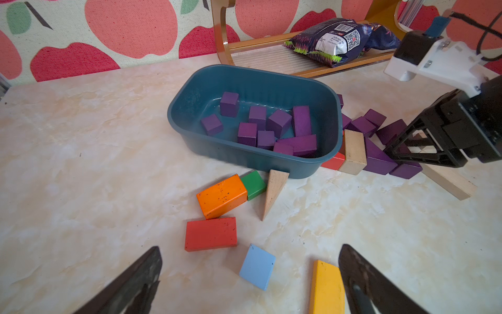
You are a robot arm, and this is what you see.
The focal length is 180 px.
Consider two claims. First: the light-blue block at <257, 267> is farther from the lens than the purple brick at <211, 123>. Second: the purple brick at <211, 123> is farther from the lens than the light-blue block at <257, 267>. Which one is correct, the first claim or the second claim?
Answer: the second claim
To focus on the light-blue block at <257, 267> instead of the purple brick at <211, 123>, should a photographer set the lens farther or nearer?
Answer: nearer
